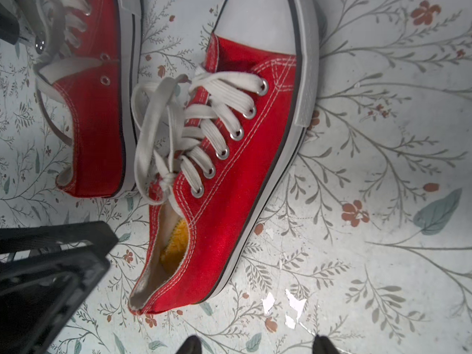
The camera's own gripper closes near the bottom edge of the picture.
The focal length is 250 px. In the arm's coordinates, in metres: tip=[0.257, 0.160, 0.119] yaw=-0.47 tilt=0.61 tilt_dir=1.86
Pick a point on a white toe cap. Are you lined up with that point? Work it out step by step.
White toe cap: pixel (254, 22)
Where the gripper would land if lowered straight down: (321, 274)
Error right in the image: about -0.038 m
Error up in the image: about 0.167 m
Image right, in the arm's axes = (cos(yaw), sin(yaw)) = (cos(-0.47), sin(-0.47)) = (0.892, -0.453)
Image up, in the arm's axes = (-sin(yaw), cos(yaw)) = (0.453, 0.892)
Move = error right * image right + error up * image up = -0.038 * (0.892, -0.453) + 0.167 * (0.453, 0.892) = (0.042, 0.166) m
New position = tip + move = (0.257, 0.160) + (0.042, 0.166) = (0.299, 0.326) m
Length of the move = sqrt(0.042^2 + 0.166^2) = 0.171 m
Lined up (within 0.02 m)? 0.171 >= 0.02, so no
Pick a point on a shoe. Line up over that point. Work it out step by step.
Shoe: pixel (237, 131)
Where the gripper would land if lowered straight down: (321, 274)
Error right in the image: about -0.046 m
Error up in the image: about 0.097 m
Image right, in the arm's axes = (cos(yaw), sin(yaw)) = (cos(-0.47), sin(-0.47)) = (0.892, -0.453)
Image up, in the arm's axes = (-sin(yaw), cos(yaw)) = (0.453, 0.892)
Move = error right * image right + error up * image up = -0.046 * (0.892, -0.453) + 0.097 * (0.453, 0.892) = (0.003, 0.107) m
New position = tip + move = (0.257, 0.160) + (0.003, 0.107) = (0.260, 0.267) m
Length of the move = sqrt(0.003^2 + 0.107^2) = 0.107 m
Already lined up (within 0.02 m)? 0.107 >= 0.02, so no
